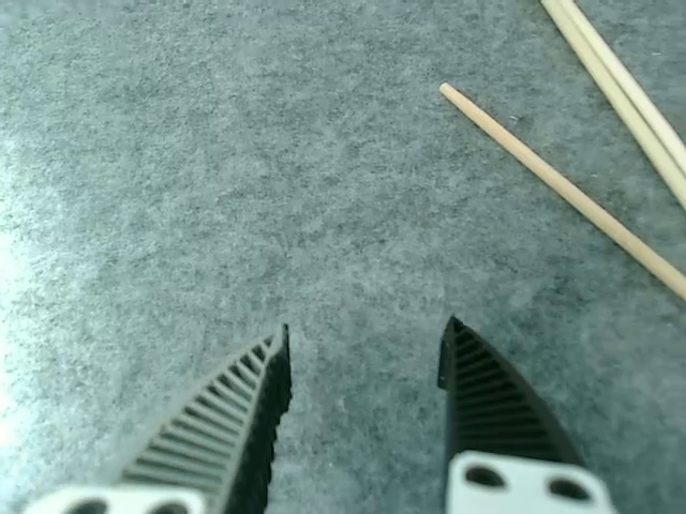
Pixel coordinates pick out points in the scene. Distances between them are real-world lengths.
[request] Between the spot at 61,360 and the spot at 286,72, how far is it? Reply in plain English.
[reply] My estimate is 14.1 cm.
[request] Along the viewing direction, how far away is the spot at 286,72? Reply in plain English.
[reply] Its depth is about 20.6 cm.
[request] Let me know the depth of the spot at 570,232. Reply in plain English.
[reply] Approximately 15.9 cm.
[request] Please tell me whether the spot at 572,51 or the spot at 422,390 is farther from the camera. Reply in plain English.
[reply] I'd go with the spot at 572,51.
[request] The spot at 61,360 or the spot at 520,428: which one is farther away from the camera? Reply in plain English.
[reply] It's the spot at 61,360.
